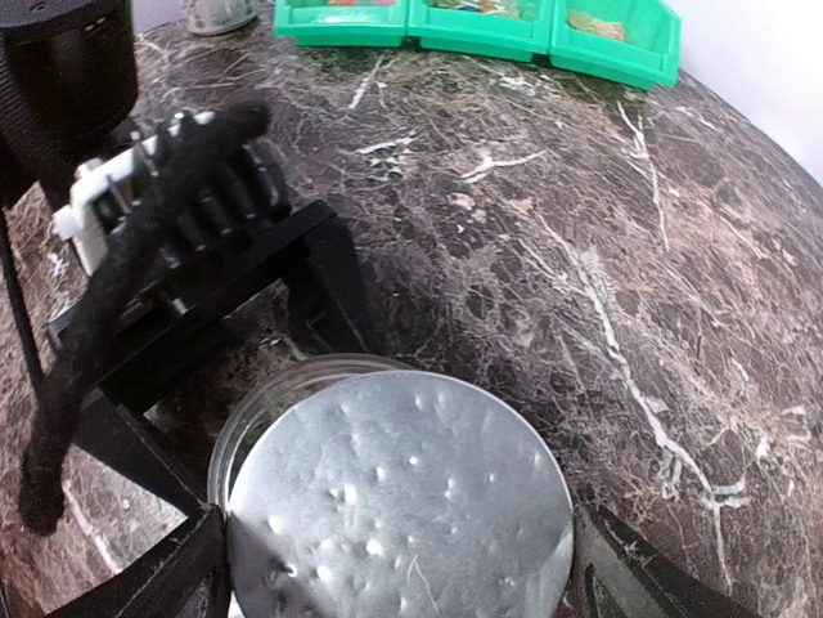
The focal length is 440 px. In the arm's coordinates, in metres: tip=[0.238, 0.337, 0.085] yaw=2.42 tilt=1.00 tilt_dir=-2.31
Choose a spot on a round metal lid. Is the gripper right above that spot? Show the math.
Round metal lid: pixel (401, 495)
Where the gripper would land: (401, 533)
Gap right in the image ≈ 0.000 m
Gap up in the image ≈ 0.008 m
Image right, in the arm's axes = (cos(yaw), sin(yaw)) = (cos(2.42), sin(2.42)) = (-0.751, 0.661)
Image up, in the arm's axes = (-sin(yaw), cos(yaw)) = (-0.661, -0.751)
Move = gap right × image right + gap up × image up = 0.000 × (-0.751, 0.661) + 0.008 × (-0.661, -0.751) = (-0.005, -0.006) m
New position = tip + move = (0.238, 0.337) + (-0.005, -0.006) = (0.233, 0.331) m
Distance to move = √((-0.005)² + (-0.006)²) = 0.008 m
Lined up (within 0.02 m)? 0.008 < 0.02, so yes
